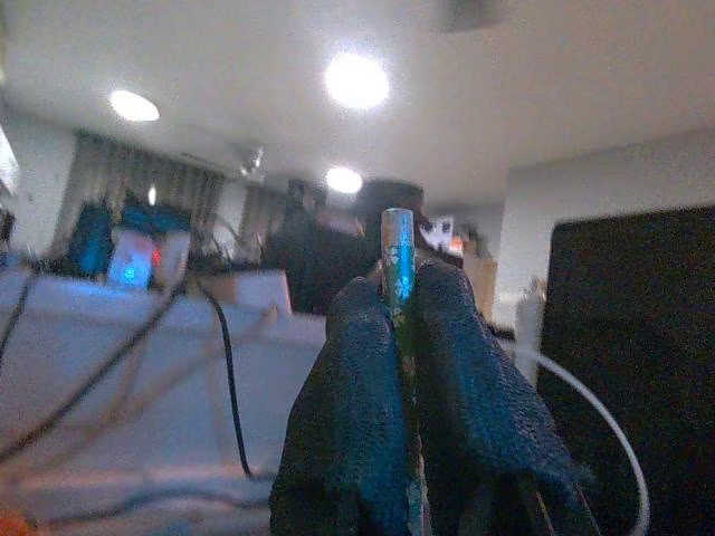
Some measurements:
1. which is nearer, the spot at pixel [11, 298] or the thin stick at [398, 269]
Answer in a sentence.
Comparing the spot at pixel [11, 298] with the thin stick at [398, 269], the nearer to the camera is the thin stick at [398, 269].
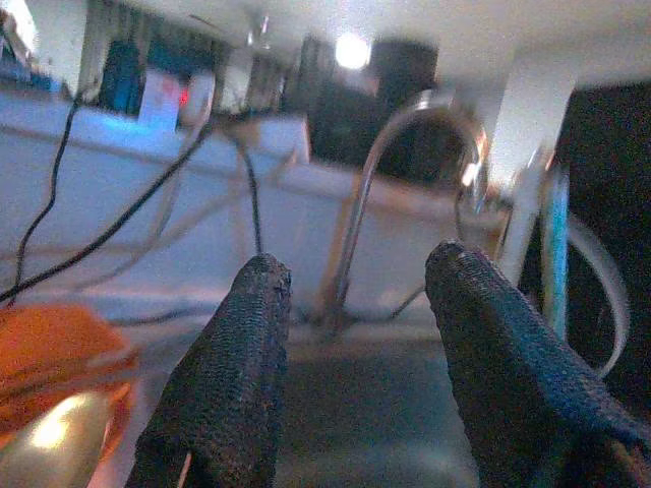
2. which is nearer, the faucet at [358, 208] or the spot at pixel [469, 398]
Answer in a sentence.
Comparing the faucet at [358, 208] with the spot at pixel [469, 398], the nearer to the camera is the spot at pixel [469, 398].
